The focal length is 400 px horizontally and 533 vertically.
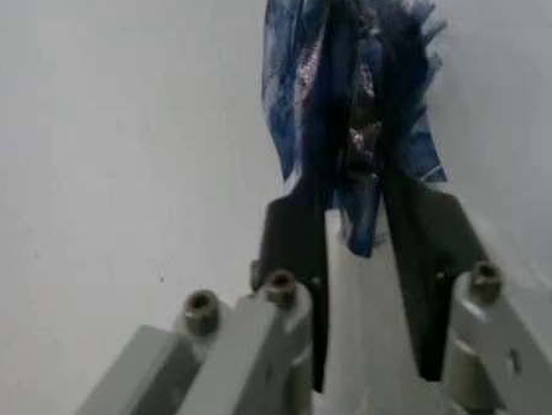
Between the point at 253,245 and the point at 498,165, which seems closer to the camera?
the point at 498,165

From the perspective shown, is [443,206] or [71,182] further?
[71,182]

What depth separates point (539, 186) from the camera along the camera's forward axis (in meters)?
0.14

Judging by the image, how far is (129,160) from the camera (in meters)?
0.21

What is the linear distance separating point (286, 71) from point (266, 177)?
2.35 inches

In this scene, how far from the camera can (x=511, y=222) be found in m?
0.15

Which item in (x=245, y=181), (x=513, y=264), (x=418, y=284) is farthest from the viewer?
(x=245, y=181)

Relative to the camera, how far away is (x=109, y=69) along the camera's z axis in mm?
208

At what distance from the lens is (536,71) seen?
0.441ft

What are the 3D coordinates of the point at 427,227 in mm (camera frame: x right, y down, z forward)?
(39, 4, 100)

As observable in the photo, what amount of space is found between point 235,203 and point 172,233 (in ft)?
0.13

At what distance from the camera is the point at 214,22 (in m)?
0.18

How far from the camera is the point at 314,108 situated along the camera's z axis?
0.408ft

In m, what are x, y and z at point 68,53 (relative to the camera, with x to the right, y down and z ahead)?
(-0.108, -0.060, 0.217)

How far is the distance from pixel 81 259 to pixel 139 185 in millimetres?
60

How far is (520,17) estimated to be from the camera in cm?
13.3
